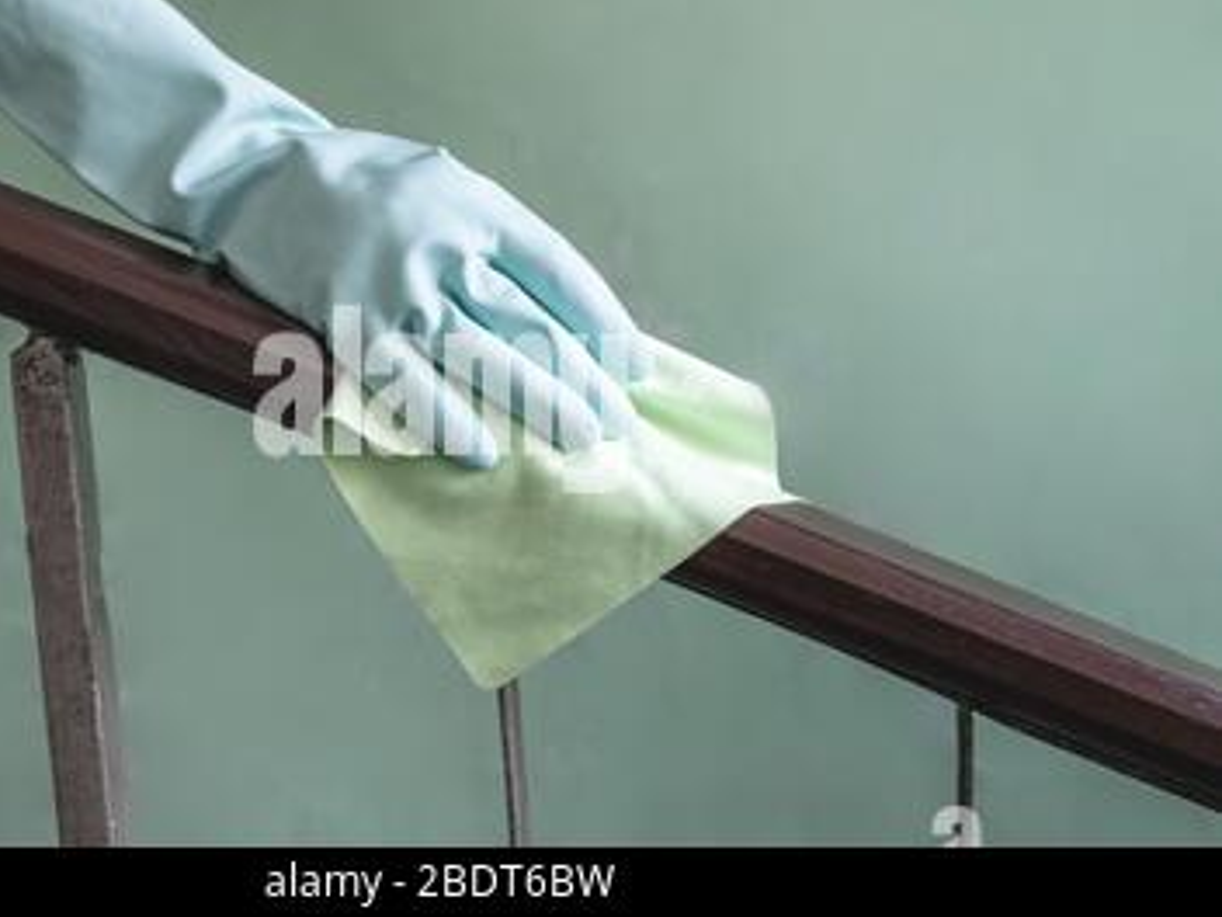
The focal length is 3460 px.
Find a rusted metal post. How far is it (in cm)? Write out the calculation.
Location: (67, 595)
Edge pixels: (43, 338), (95, 845)
Size in the image = sqrt((95 - 43)**2 + (845 - 338)**2) = 510 px
Actual size ~ 21.8 cm
Depth = focal length * actual size / size in the image = 3460 * 21.8 / 510 = 147.9 cm
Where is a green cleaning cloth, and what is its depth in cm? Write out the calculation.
Location: (557, 512)
Edge pixels: (387, 557), (775, 449)
Size in the image = sqrt((775 - 387)**2 + (557 - 449)**2) = 403 px
Actual size ~ 17.2 cm
Depth = focal length * actual size / size in the image = 3460 * 17.2 / 403 = 147.7 cm
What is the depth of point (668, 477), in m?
1.469
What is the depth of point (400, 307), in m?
1.465
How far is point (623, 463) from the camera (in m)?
1.482
